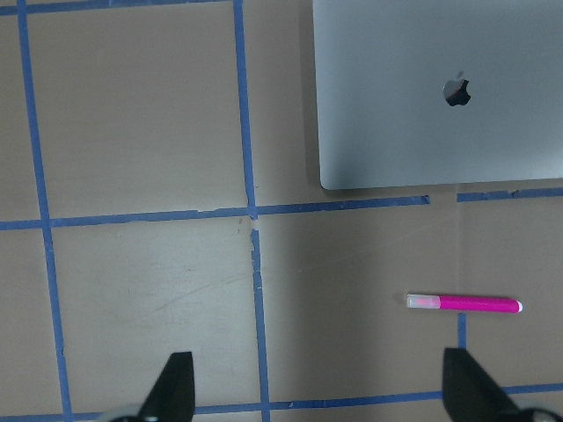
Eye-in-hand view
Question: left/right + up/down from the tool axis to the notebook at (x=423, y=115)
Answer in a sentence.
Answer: Shift it 5.6 inches right and 5.3 inches up.

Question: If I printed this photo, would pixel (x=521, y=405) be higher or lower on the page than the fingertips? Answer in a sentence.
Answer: Pixel (x=521, y=405) is lower in the photo.

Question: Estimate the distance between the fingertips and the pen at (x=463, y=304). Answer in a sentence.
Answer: The fingertips are 14.6 inches from the pen at (x=463, y=304).

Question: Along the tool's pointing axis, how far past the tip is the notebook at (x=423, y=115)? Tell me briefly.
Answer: Roughly 12.0 inches.

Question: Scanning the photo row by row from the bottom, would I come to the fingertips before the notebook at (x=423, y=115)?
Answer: Yes.

